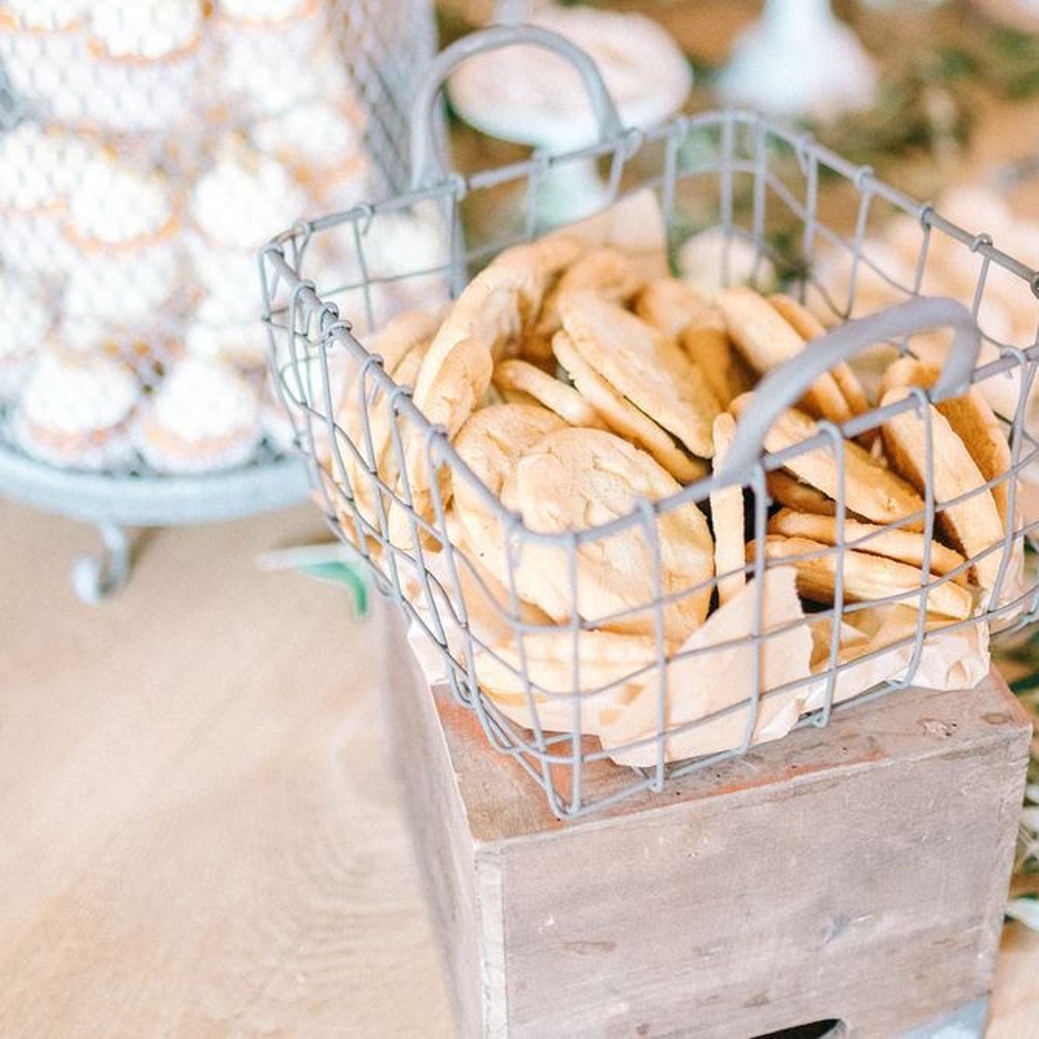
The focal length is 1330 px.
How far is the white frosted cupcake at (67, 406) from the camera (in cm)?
69.2
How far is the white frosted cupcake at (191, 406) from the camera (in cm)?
69.6
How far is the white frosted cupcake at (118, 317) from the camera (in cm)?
69.5
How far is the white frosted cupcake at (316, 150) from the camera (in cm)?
70.9
